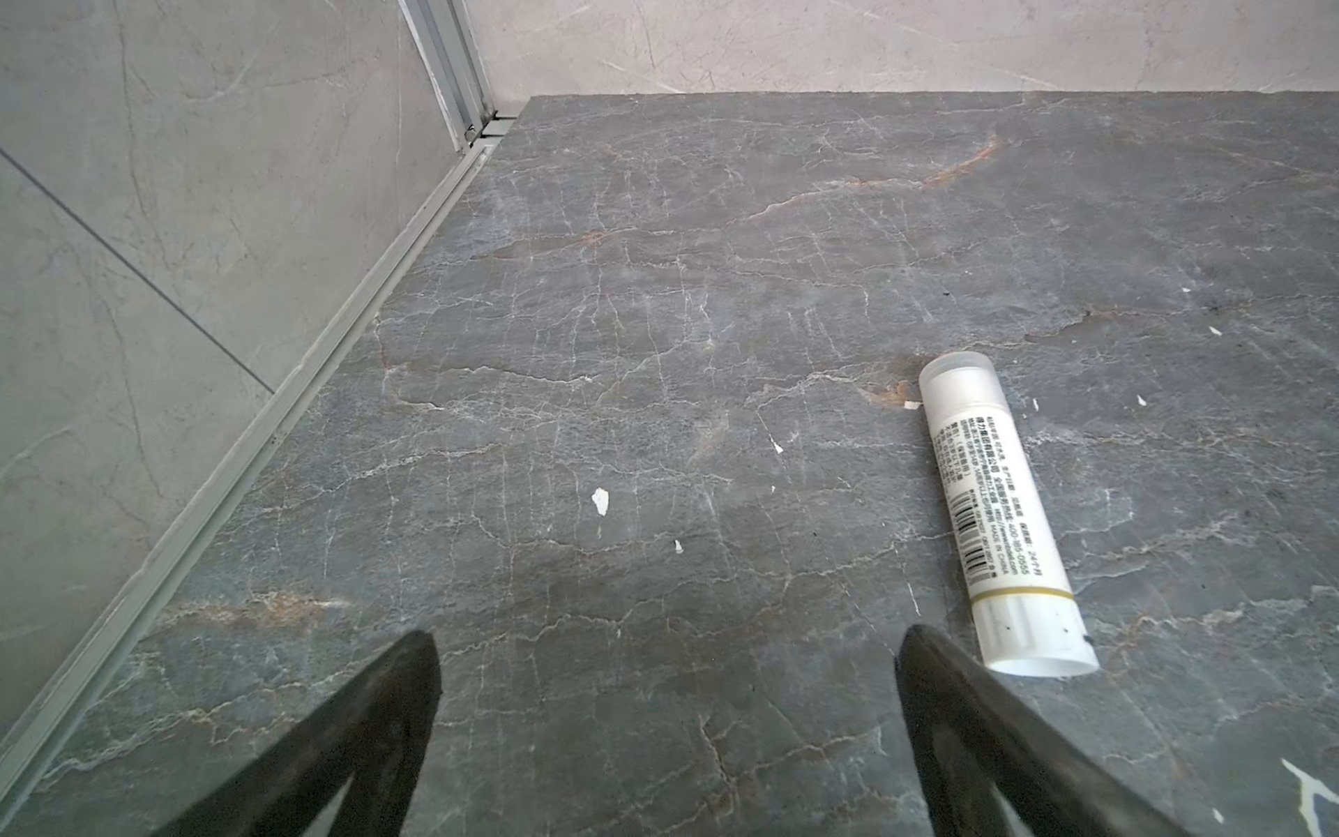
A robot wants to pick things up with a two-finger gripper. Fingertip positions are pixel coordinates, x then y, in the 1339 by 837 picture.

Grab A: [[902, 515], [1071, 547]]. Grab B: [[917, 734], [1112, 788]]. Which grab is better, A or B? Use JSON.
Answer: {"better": "A", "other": "misses"}

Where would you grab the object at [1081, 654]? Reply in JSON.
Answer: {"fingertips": [[907, 499], [1049, 506]]}

